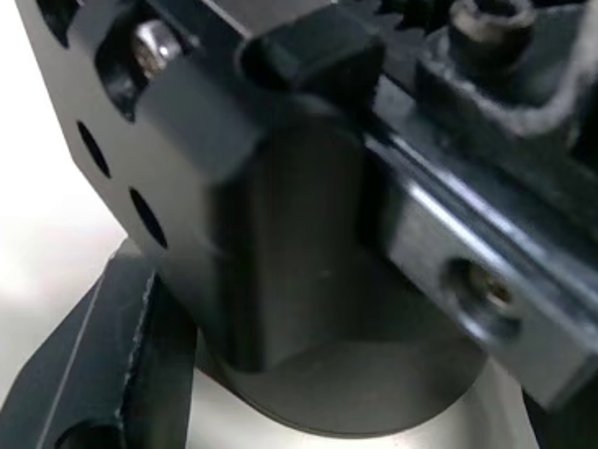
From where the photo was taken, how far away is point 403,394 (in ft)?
0.26

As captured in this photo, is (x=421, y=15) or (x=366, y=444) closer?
(x=421, y=15)

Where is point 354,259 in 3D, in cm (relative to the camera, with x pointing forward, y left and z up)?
(5.6, -0.5, -0.3)

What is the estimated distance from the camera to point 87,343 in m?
0.07

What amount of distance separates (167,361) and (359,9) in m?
0.04

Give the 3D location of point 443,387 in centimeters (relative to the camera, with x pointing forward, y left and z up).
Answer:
(8.1, -1.8, -2.0)

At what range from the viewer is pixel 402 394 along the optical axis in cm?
8.0

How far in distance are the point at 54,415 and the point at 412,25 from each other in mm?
48

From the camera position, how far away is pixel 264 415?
9.2 centimetres

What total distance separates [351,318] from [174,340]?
2.3cm

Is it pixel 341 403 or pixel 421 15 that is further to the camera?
pixel 341 403

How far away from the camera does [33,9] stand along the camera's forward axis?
59mm

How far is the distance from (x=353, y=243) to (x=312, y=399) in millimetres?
31

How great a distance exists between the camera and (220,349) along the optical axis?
0.197ft

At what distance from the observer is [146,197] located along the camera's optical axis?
0.06 meters

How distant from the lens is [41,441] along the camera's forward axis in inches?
2.29

